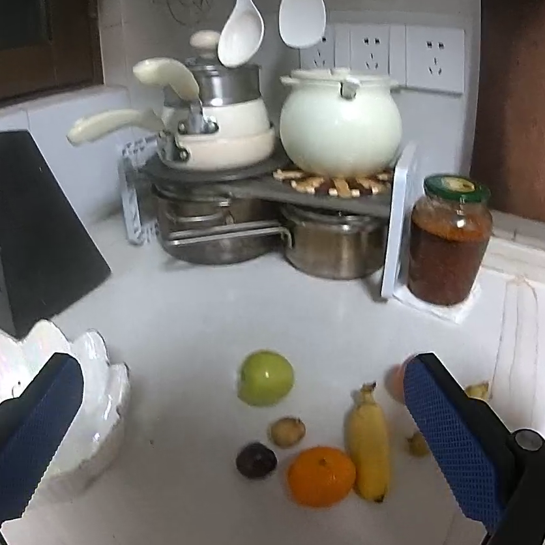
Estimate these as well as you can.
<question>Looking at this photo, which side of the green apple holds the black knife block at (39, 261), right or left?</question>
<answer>left</answer>
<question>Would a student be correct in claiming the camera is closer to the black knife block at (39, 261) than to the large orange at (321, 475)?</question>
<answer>no</answer>
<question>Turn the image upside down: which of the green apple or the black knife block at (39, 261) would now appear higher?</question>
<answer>the green apple</answer>
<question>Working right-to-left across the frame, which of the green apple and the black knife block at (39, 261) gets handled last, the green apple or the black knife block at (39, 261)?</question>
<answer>the black knife block</answer>
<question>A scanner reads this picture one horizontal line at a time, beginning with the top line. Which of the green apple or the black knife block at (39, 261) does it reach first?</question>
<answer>the black knife block</answer>
